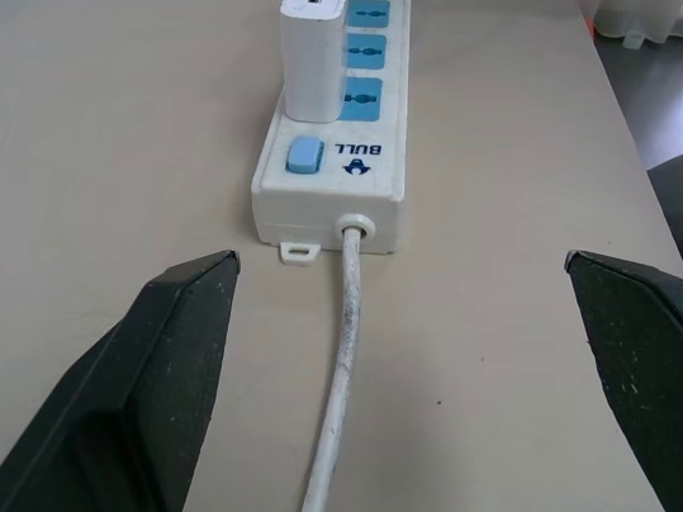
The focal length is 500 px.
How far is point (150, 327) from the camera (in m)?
0.067
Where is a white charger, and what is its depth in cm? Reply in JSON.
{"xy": [313, 48], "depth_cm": 17.8}
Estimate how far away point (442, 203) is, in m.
0.221
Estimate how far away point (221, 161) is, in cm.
23.9
